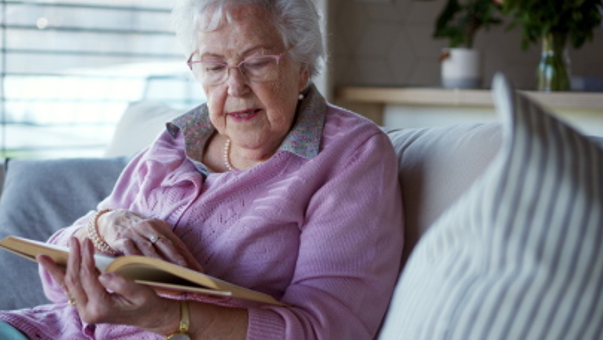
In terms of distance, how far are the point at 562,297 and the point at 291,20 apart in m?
1.00

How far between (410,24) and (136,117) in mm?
1668

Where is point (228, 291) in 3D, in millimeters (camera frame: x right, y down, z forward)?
(-92, 152, 1114)

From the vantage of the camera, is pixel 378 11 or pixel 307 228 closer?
pixel 307 228

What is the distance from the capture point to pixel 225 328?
1.27m

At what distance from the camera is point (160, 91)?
3639 mm

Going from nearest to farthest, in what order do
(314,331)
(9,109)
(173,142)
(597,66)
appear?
(314,331), (173,142), (9,109), (597,66)

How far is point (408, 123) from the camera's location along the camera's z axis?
11.0ft

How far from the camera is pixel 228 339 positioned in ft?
4.17

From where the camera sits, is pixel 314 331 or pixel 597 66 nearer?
pixel 314 331

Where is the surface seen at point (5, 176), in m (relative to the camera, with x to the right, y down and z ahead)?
(-0.81, 0.02, 2.41)

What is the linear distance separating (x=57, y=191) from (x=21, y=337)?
67 cm

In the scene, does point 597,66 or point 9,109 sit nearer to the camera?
point 9,109

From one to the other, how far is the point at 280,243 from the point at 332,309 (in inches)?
7.0

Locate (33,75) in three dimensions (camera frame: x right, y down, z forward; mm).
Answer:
(-1029, -363, 3381)

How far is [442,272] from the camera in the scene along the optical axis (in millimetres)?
827

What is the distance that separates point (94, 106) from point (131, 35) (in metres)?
0.33

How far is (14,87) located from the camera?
334cm

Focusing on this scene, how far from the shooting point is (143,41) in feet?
11.8

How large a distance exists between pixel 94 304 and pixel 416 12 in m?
2.92

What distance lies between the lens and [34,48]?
338 cm

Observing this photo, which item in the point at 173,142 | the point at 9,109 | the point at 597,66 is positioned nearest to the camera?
the point at 173,142

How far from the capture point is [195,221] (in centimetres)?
156
